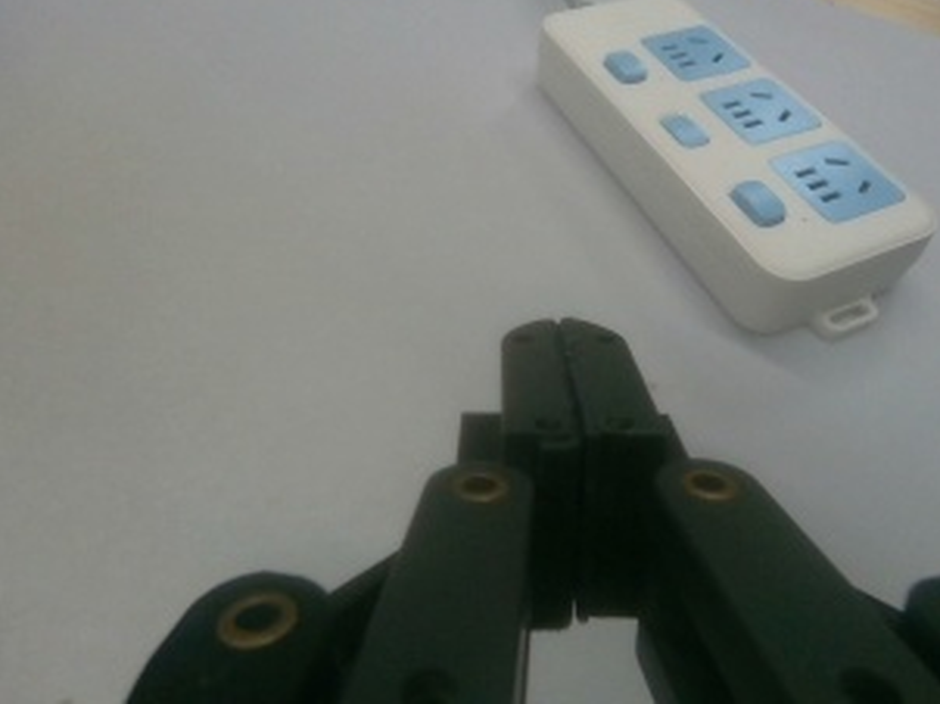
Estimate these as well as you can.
How long is the power strip, as best you can tell?
Answer: 0.167 m
the depth at the power strip?
Answer: 0.213 m
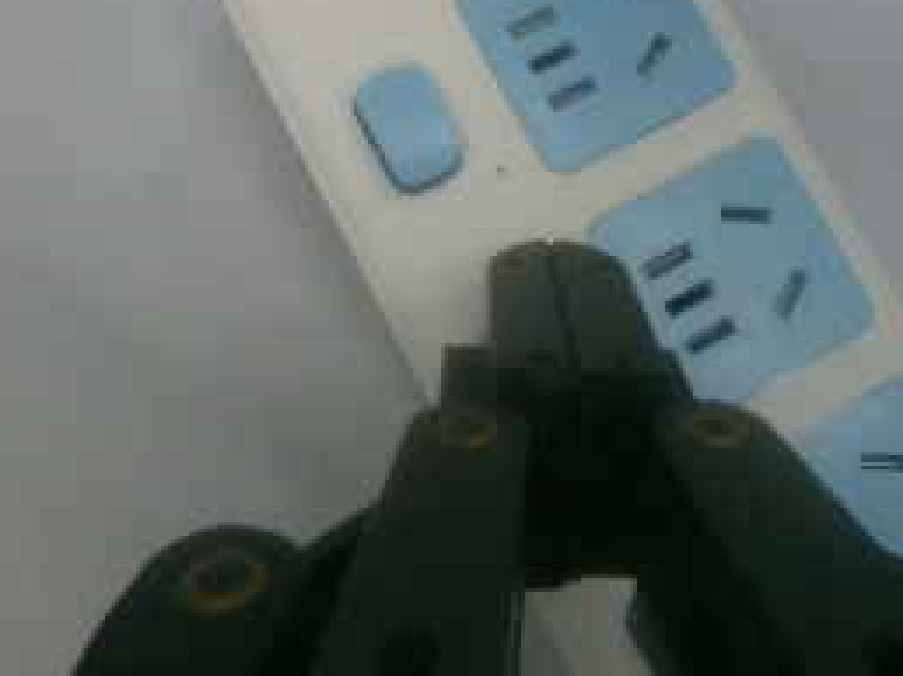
How long is the blue switch seen at (404, 110), as best you can tell?
Answer: 0.019 m
the depth at the power strip?
Answer: 0.115 m
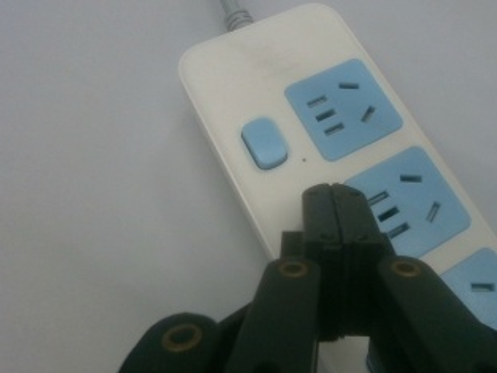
the depth at the blue switch seen at (261, 135)?
Answer: 0.120 m
